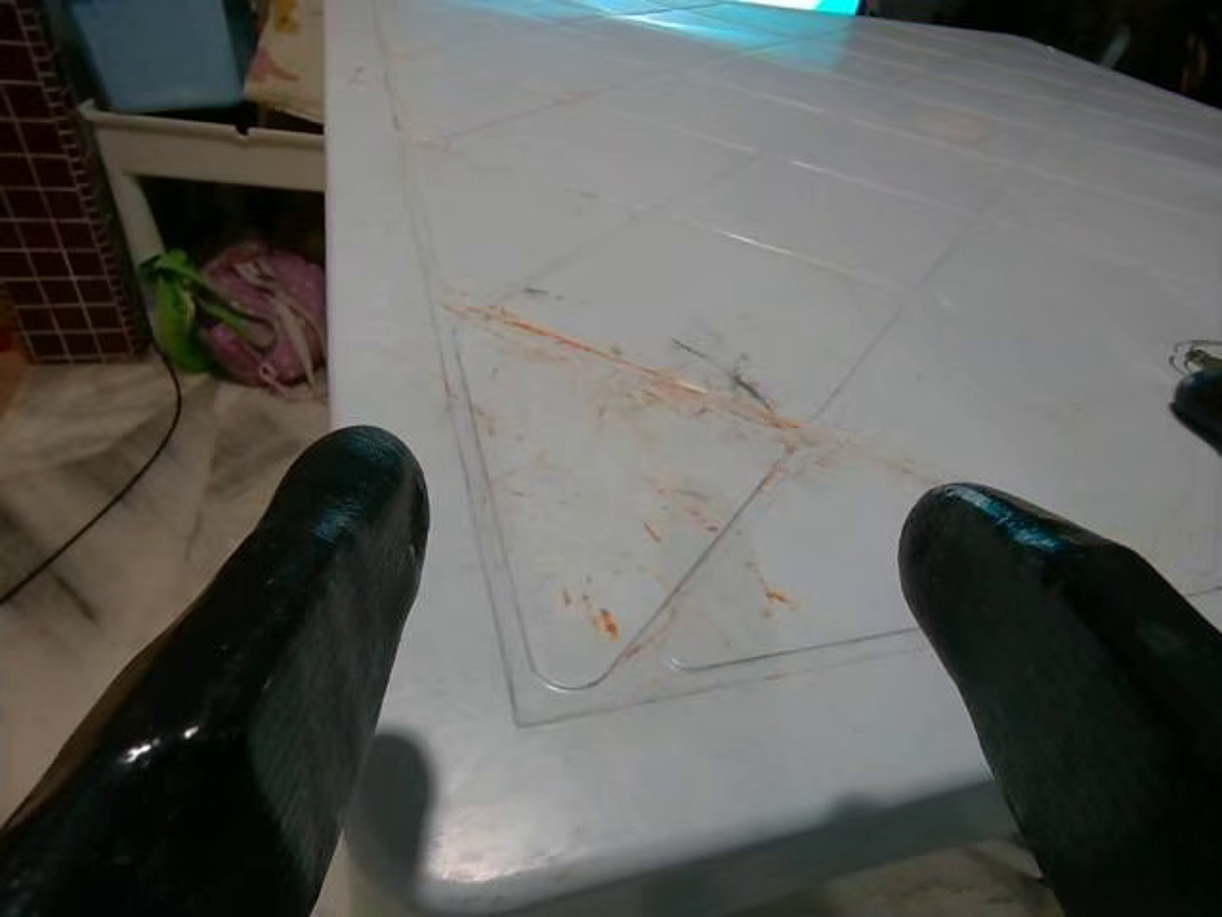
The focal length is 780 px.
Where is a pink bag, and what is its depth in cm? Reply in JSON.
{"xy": [273, 348], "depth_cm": 116.0}
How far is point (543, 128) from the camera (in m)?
0.38
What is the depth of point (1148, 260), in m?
0.37
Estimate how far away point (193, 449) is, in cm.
109.0
